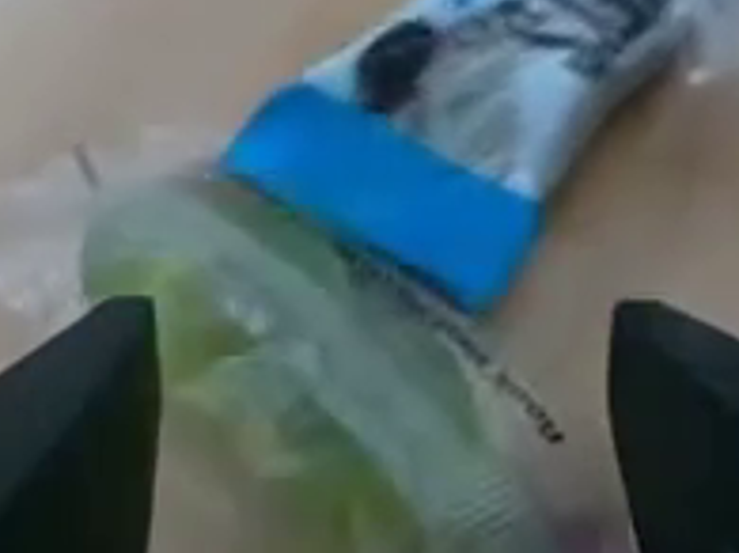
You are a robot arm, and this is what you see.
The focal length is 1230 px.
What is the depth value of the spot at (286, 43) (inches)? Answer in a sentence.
I'd say 6.2 in.
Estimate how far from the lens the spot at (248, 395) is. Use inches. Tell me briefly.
4.6 in.
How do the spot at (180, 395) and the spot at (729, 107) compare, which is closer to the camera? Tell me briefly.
Going with the spot at (180, 395).
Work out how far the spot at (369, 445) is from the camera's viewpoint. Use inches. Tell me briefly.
4.2 in.
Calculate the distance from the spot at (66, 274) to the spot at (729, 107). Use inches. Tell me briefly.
roughly 3.1 in
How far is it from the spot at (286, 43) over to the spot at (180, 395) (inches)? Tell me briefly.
Best guess: 2.2 in.
